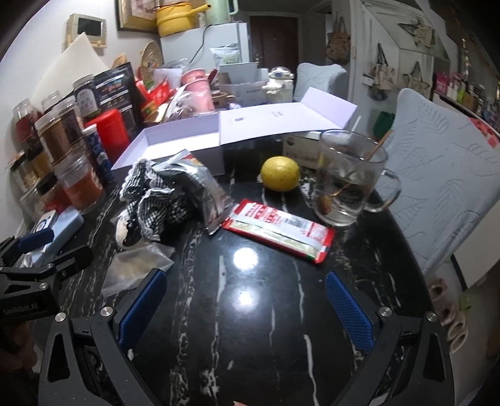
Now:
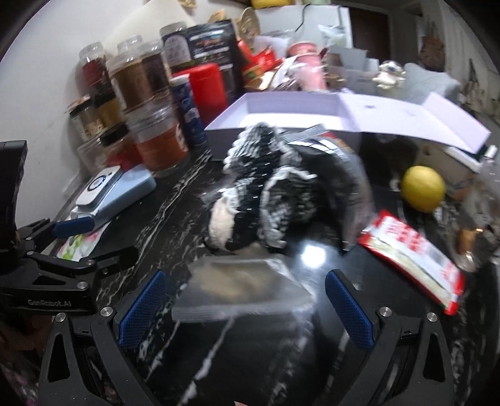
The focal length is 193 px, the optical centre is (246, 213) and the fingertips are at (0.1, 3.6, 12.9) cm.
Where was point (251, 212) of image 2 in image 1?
[135, 221]
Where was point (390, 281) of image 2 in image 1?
[251, 248]
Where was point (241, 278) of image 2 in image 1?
[134, 261]
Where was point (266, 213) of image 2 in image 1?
[140, 219]
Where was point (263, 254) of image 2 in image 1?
[145, 244]
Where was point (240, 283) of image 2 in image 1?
[134, 264]
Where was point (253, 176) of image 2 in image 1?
[137, 199]
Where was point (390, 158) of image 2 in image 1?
[261, 156]
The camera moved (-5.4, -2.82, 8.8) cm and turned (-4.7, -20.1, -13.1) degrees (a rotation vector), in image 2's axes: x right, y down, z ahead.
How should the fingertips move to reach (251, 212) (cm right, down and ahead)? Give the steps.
Same point in image 1: (135, 221)
Lens distortion: too large to triangulate
Estimated depth ≈ 14.1 cm
Right of the camera = (x − centre x) × depth / focal length = (251 − 246) × 14.1 / 193 = 0.4 cm
Down from the camera = (y − centre y) × depth / focal length = (212 − 213) × 14.1 / 193 = -0.1 cm
Offset = (right, down, depth) − fingertips = (0.4, -0.1, 14.1) − (0.1, 3.6, 12.9) = (0.3, -3.7, 1.2) cm
Between the fingers? no
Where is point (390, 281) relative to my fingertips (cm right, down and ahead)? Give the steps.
Same point in image 1: (251, 248)
Lens distortion: too large to triangulate
Estimated depth ≈ 13.2 cm
Right of the camera ≈ 13.3 cm
Down from the camera ≈ 6.3 cm
Offset = (right, down, depth) − fingertips = (13.3, 6.3, 13.2) − (0.1, 3.6, 12.9) = (13.2, 2.7, 0.3) cm
Between the fingers? no
